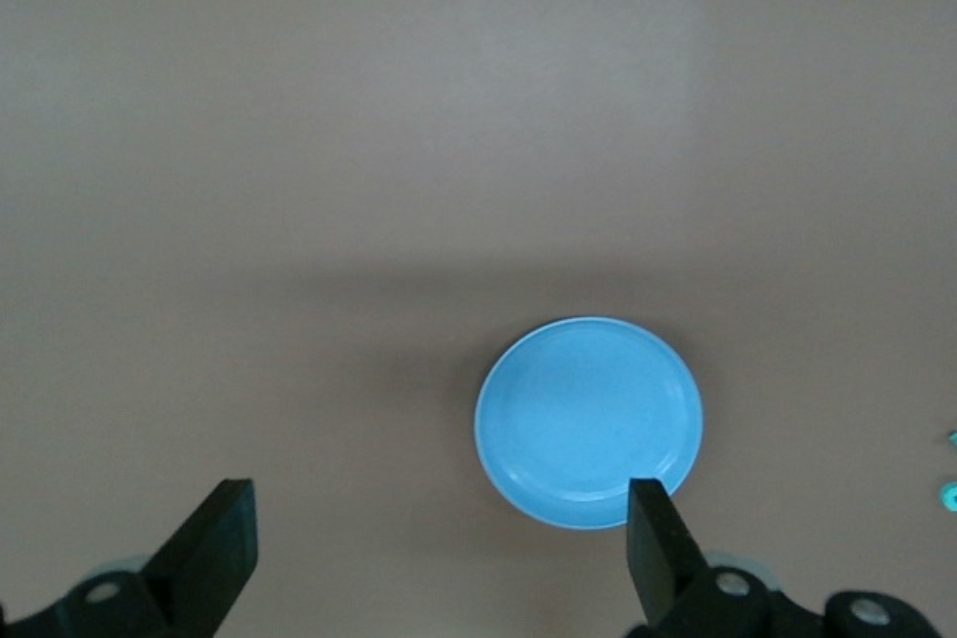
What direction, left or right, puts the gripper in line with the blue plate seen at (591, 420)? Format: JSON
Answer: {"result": "right"}
